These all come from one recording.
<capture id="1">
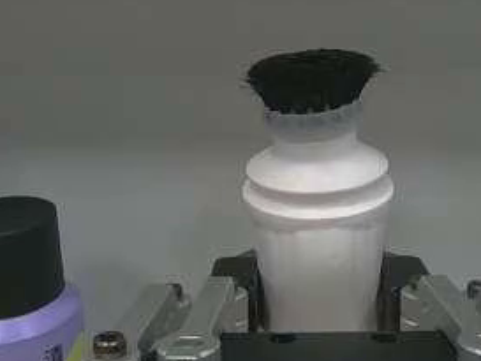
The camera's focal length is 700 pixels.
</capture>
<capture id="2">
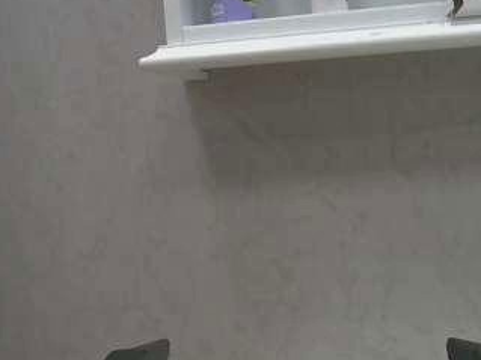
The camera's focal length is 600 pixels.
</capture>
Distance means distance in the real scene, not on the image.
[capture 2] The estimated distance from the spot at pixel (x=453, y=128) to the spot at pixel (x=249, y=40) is 23.9 centimeters.
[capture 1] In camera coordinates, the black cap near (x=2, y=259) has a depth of 21.0 centimeters.
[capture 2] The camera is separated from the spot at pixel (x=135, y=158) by 73.0 centimeters.
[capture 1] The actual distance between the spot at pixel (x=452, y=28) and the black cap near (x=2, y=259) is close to 17.3 centimeters.
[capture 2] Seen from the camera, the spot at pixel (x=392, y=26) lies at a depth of 55.3 centimeters.
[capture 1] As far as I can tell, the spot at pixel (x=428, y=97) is 25.9 centimeters from the camera.
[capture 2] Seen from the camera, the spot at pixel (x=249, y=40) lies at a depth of 58.7 centimeters.
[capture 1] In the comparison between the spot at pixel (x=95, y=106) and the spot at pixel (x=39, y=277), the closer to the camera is the spot at pixel (x=39, y=277).
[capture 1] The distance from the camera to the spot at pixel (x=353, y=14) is 25.2 centimeters.
